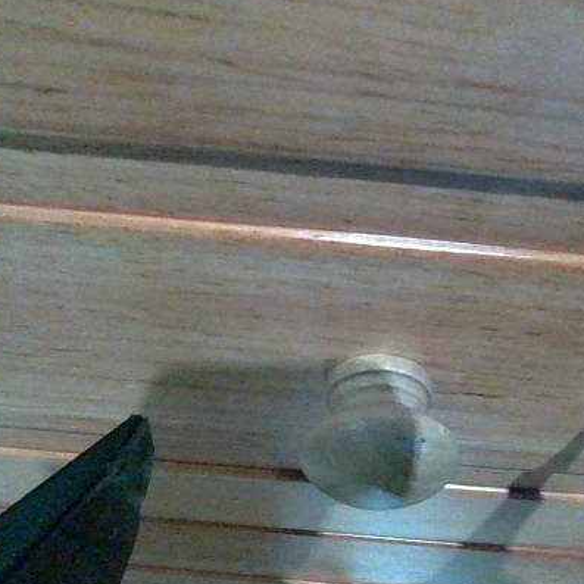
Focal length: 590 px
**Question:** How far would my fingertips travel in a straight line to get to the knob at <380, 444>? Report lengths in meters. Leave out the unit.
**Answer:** 0.014

